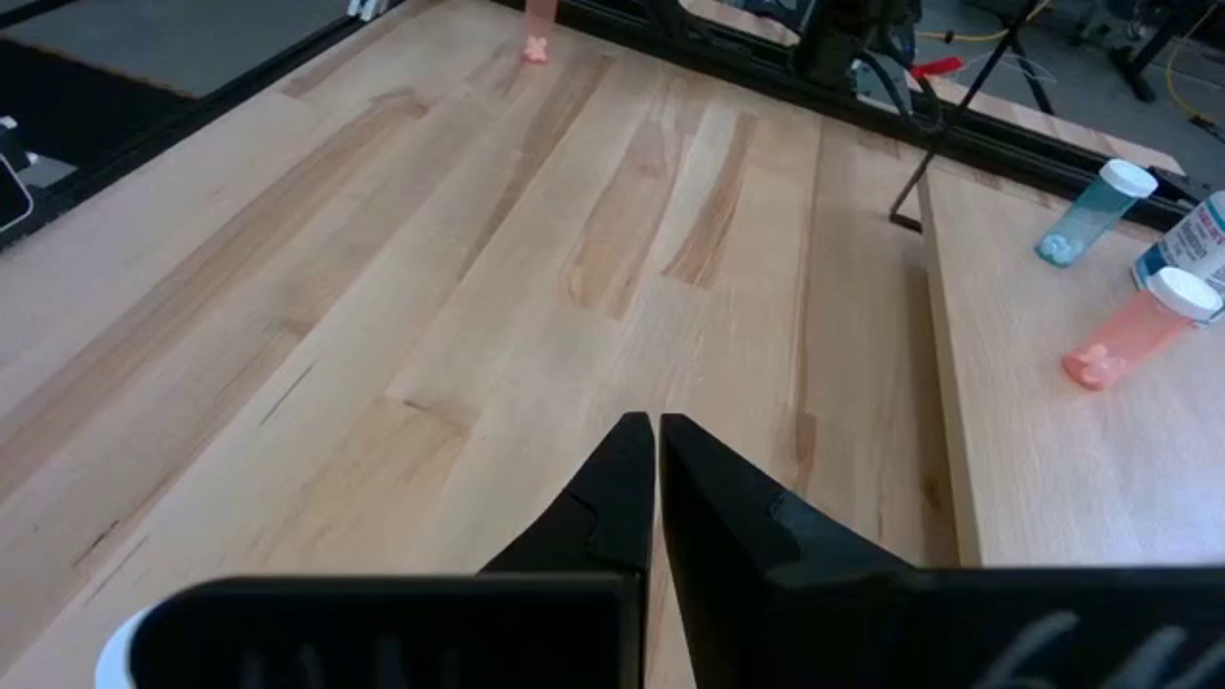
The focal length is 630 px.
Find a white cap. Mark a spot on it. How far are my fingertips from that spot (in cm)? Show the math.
Where the fingertips would meet: at (664, 452), depth ≈ 10.9 cm
White cap: at (1124, 175), depth ≈ 34.0 cm
Ahead = object depth - fingertip depth = 34.0 - 10.9 = 23.1 cm
Right of the fingertips ≈ 27.5 cm
Down from the fingertips ≈ -11.2 cm
Straight-line distance = sqrt(ahead^2 + right^2 + down^2) = sqrt(23.1^2 + 27.5^2 + (-11.2)^2) = 37.6 cm
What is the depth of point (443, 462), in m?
0.26
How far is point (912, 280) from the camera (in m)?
0.42
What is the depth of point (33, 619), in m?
0.20
